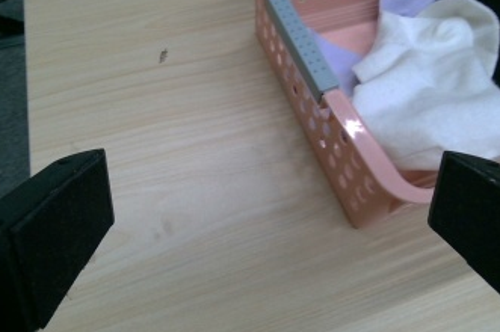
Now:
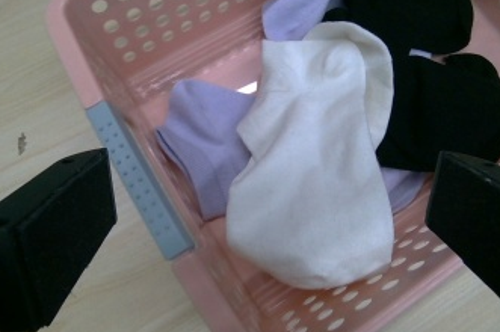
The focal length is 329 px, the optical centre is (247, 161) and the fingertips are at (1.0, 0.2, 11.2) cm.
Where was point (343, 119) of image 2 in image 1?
[455, 61]
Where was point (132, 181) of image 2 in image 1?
[297, 36]
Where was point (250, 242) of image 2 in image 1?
[372, 120]
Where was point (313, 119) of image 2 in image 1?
[425, 63]
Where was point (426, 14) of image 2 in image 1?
out of view
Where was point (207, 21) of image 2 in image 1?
out of view
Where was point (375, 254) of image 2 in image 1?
[492, 142]
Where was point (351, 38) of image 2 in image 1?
[461, 14]
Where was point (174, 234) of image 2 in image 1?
[328, 74]
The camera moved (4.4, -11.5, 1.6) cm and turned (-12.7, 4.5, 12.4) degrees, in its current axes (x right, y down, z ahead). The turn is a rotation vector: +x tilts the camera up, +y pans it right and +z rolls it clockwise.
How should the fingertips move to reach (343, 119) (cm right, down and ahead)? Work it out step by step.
In image 1: (455, 61)
Lens distortion: small
Corrected for the turn = (455, 61) rotated by (12.7, -4.5, -12.4) degrees = (406, -63)
Disparity in y = -63 − 119 = -182 px
Pixels from centre = -63 − 161 = -224 px
Depth = (focal length × move down − pixels from centre × move ahead) ÷ disparity = (329 × (-11.5) − (-224) × 1.6) ÷ (-182) = (-3783.5 − (-358.4)) ÷ (-182) = -3425.1 ÷ (-182) = 18.8 cm
Right of the camera = (x − centre x) × depth ÷ focal length = (343 − 247) × 18.8 ÷ 329 = 5.5 cm
Down from the camera = (y − centre y) × depth ÷ focal length = (119 − 161) × 18.8 ÷ 329 = -2.4 cm
From the fingertips = (right, down, depth) − fingertips = (5.5, -2.4, 18.8) − (1.0, 0.2, 11.2) = (4.5, -2.6, 7.6) cm
Is that point where the fingertips would close? no
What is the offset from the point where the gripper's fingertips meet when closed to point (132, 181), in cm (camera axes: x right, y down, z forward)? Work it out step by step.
In image 1: (297, 36)
Lens distortion: small
Corrected for the turn = (297, 36) rotated by (12.7, -4.5, -12.4) degrees = (236, -61)
Disparity in y = -61 − 181 = -242 px
Pixels from centre = -61 − 161 = -222 px
Depth = (focal length × move down − pixels from centre × move ahead) ÷ disparity = (329 × (-11.5) − (-222) × 1.6) ÷ (-242) = (-3783.5 − (-355.2)) ÷ (-242) = -3428.3 ÷ (-242) = 14.2 cm
Right of the camera = (x − centre x) × depth ÷ focal length = (132 − 247) × 14.2 ÷ 329 = -5.0 cm
Down from the camera = (y − centre y) × depth ÷ focal length = (181 − 161) × 14.2 ÷ 329 = 0.9 cm
From the fingertips = (right, down, depth) − fingertips = (-5.0, 0.9, 14.2) − (1.0, 0.2, 11.2) = (-6.0, 0.7, 3.0) cm
Is that point where the fingertips would close? no
